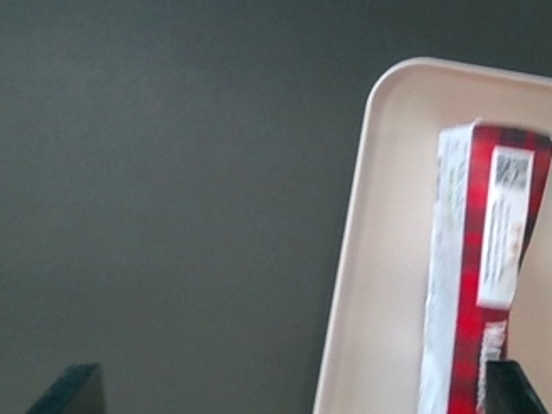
How far is the box located at (477, 302) from the end effector fingertips?
(A) 16.4 centimeters
(B) 27.3 centimeters
=> (A)
